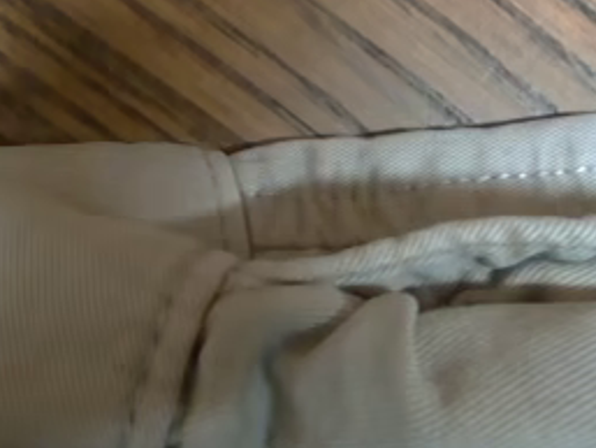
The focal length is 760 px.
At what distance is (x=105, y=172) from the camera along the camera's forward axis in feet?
0.32

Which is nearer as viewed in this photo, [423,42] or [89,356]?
[89,356]

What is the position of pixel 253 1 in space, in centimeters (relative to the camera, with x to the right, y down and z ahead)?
(-0.6, -3.0, 10.4)

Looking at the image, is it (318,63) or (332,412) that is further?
(318,63)

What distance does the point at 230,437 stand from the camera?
0.274ft

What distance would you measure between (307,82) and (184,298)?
36mm

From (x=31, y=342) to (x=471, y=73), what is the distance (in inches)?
2.68

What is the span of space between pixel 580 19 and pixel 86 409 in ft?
0.27

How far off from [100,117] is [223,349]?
0.124 feet

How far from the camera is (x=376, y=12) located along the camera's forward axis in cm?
10.5

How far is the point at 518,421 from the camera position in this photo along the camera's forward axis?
8.4 centimetres

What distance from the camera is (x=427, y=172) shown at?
0.10 m

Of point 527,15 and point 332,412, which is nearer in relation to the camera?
point 332,412

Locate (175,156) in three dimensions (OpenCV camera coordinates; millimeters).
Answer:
(-16, -9, 100)

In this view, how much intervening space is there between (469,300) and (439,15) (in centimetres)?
3.9

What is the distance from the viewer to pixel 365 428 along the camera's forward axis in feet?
0.27

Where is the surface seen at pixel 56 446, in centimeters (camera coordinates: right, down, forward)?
(-2.7, 2.5, 8.2)

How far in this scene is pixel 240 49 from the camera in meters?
0.10

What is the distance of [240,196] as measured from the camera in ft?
0.33

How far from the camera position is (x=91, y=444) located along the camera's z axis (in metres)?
0.08
